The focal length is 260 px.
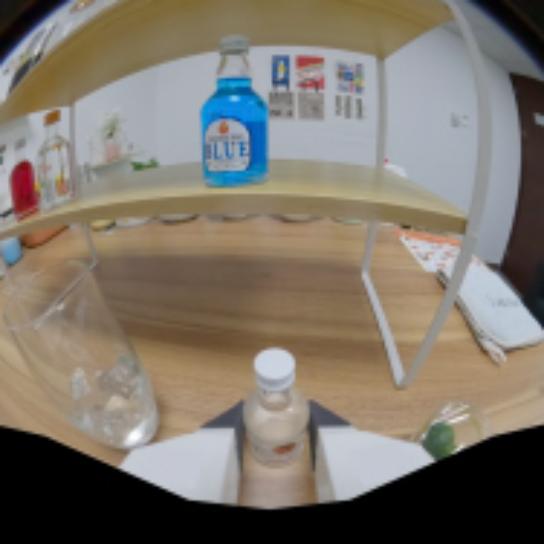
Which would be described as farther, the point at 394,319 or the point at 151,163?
the point at 151,163

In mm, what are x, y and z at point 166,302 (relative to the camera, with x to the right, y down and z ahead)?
(-135, 38, 302)

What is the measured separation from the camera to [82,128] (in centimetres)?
89.1

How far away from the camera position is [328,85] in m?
1.430

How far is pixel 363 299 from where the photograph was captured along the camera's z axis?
0.310m

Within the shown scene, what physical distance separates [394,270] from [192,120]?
1921 mm

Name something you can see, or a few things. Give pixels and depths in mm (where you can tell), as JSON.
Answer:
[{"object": "wooden shelf", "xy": [256, 192], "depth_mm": 122}, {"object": "wooden table", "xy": [264, 296], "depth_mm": 314}, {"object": "clear glass", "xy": [82, 354]}, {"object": "small clear bottle", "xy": [273, 418]}, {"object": "blue bottle", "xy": [232, 120], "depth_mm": 115}]

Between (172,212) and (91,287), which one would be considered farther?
(172,212)

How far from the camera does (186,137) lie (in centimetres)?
172.0

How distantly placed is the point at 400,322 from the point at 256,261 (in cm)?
23.1

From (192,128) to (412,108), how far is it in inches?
68.46

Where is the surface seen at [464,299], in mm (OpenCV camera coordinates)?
(266, 35, 272)

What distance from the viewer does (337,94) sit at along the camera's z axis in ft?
4.790

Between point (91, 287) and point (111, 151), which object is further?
point (111, 151)

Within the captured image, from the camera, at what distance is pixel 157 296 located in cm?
31.2

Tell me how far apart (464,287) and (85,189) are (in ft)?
1.731

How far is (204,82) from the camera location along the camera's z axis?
1.478 m

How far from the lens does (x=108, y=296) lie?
309mm
